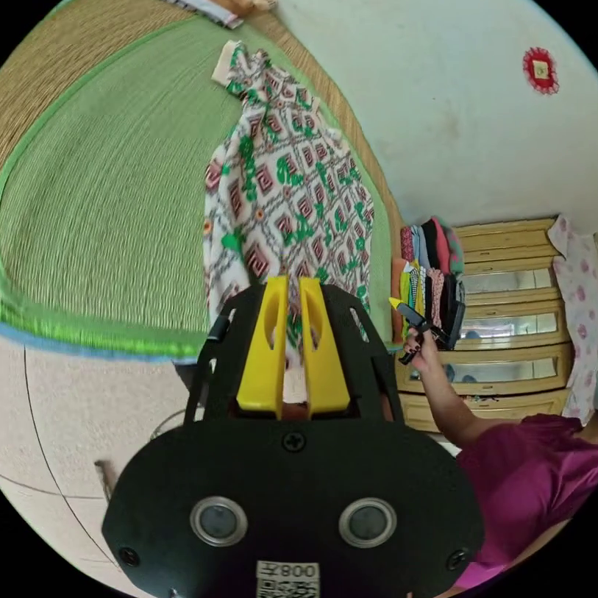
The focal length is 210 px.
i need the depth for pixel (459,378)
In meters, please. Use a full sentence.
Pixel (459,378) has a depth from the camera of 1.73 m.

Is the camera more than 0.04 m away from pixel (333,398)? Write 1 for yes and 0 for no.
1

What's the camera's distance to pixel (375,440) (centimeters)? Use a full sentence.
The range from the camera to pixel (375,440) is 5 cm.

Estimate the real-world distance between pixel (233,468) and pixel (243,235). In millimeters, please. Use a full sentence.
In the real scene, pixel (233,468) and pixel (243,235) are separated by 271 mm, point to point.

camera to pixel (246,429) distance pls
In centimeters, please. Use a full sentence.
Seen from the camera, pixel (246,429) lies at a depth of 5 cm.

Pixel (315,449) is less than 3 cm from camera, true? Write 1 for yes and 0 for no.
0

